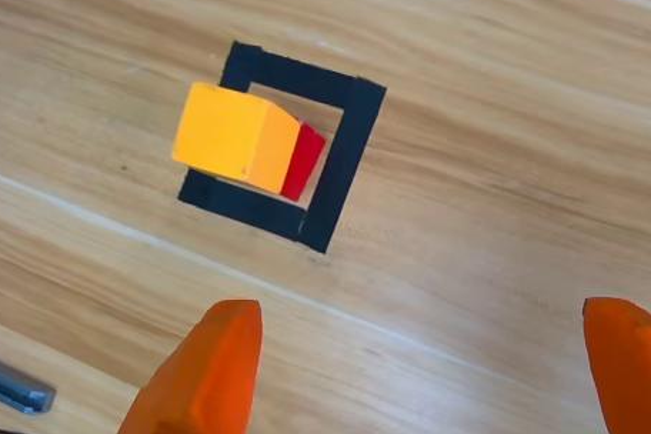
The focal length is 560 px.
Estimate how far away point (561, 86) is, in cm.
30.4
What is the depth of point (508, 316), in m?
0.31
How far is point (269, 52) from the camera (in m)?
0.34
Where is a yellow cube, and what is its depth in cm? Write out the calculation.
Pixel: (234, 136)
Edges: (181, 118), (291, 152)
Span in pixels = sqrt((291 - 181)^2 + (152 - 118)^2) = 115 px
Real span: about 5.3 cm
Depth = focal length * real span / span in pixels = 560 * 5.3 / 115 = 25.8 cm
